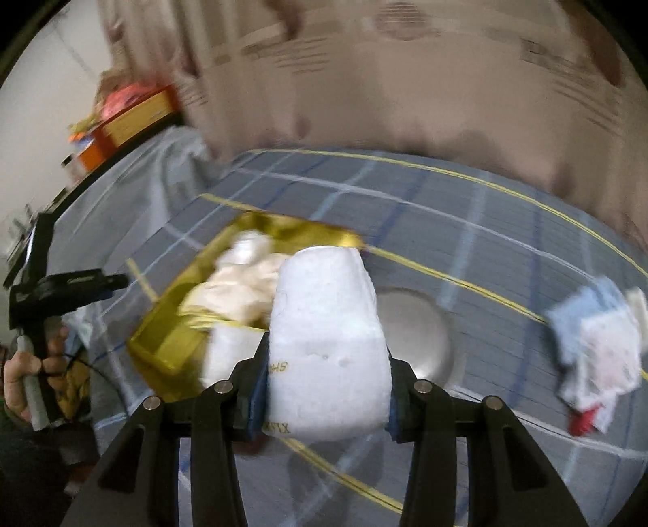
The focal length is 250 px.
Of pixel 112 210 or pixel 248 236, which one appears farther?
pixel 112 210

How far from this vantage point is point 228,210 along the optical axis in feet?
1.38

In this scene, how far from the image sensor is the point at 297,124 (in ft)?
1.70

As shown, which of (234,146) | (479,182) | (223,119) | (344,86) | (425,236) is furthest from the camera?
(234,146)

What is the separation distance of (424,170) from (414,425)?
0.42m

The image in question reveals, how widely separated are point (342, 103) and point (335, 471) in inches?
21.81

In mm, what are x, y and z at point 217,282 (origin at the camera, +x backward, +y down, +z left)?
(-226, 7, 102)

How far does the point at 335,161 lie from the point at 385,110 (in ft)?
0.48

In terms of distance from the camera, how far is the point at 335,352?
9.1 centimetres

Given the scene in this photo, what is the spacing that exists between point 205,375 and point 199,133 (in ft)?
2.17

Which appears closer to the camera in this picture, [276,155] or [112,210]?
[276,155]

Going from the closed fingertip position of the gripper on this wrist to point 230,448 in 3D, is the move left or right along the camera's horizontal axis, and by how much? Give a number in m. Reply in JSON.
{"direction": "left", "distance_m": 0.026}

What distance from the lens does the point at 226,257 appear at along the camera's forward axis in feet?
0.93

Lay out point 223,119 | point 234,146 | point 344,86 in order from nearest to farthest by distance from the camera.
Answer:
point 344,86 < point 223,119 < point 234,146

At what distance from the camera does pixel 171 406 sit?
2.60 inches

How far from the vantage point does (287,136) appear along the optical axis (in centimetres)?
56.5

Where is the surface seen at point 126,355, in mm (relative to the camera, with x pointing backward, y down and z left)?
(-248, 109, 267)

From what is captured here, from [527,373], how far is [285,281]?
228 mm

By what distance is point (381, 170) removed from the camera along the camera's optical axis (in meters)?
0.41

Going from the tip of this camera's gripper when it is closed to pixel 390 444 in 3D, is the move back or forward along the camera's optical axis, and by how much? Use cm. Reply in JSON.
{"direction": "forward", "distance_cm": 2.7}

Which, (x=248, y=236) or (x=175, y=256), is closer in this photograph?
(x=248, y=236)

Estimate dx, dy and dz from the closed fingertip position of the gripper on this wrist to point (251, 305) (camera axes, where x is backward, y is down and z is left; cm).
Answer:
(-8.1, -1.0, 6.3)

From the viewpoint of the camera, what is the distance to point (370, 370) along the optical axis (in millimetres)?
85

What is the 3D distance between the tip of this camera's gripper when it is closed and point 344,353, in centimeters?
4.0

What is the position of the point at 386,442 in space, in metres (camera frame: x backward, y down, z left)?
(-0.157, 0.130, -0.050)

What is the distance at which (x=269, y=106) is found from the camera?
20.45 inches

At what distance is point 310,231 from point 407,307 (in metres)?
0.14
